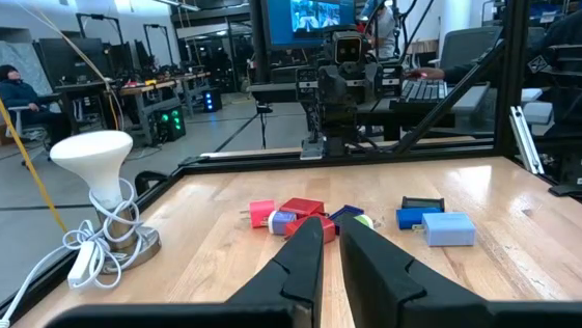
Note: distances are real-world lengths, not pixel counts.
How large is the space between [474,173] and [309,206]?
35.1 cm

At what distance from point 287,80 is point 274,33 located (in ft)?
0.578

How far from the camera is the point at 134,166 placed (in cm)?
365.7

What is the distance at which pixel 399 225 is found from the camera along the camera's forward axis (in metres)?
0.471

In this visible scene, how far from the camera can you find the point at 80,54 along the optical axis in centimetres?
378.8

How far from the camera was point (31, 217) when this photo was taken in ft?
9.047

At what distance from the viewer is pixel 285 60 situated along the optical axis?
121.6 centimetres

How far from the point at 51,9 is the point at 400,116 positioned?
18.664 ft

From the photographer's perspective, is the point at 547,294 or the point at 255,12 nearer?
the point at 547,294

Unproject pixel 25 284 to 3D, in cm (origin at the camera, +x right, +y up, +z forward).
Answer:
(-30.8, -14.0, 39.0)

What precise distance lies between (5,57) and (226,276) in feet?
18.832

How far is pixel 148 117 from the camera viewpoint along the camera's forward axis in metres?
4.520

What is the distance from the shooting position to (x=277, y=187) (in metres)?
0.667

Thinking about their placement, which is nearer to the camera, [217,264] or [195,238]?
[217,264]

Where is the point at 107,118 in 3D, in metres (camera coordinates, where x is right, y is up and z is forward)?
(-2.291, 0.564, 4.227)

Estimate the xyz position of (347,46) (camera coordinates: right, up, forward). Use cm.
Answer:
(9.6, 20.2, 57.8)

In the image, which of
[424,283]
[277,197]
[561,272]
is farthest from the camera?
[277,197]

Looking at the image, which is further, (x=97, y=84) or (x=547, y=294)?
(x=97, y=84)

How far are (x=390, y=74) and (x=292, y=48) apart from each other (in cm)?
65.7

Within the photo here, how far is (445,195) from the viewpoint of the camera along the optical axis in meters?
0.553

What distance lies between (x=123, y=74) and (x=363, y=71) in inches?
179.61

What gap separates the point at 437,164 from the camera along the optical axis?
69.4 centimetres

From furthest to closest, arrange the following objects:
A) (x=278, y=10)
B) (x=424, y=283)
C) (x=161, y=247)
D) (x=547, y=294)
(x=278, y=10) → (x=161, y=247) → (x=547, y=294) → (x=424, y=283)
